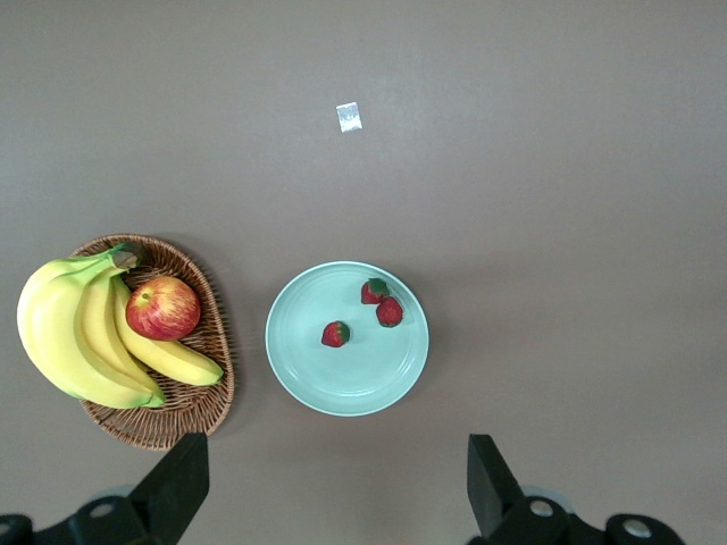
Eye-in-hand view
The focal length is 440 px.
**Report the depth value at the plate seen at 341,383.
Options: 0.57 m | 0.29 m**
0.57 m

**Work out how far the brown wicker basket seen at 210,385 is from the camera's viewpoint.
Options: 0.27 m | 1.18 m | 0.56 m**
0.56 m

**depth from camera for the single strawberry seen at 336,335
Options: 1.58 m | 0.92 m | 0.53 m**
0.53 m

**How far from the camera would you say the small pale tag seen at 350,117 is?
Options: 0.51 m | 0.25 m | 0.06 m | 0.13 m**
0.51 m

